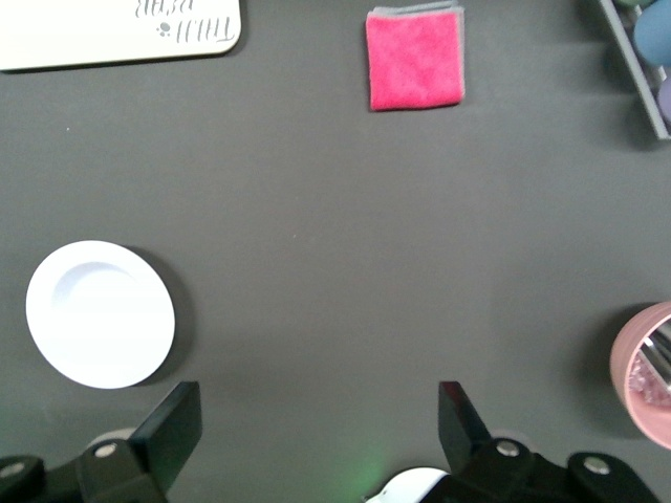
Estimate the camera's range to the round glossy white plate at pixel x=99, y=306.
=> It's about 23.7 in away.
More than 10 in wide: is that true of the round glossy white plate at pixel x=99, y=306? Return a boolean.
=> False
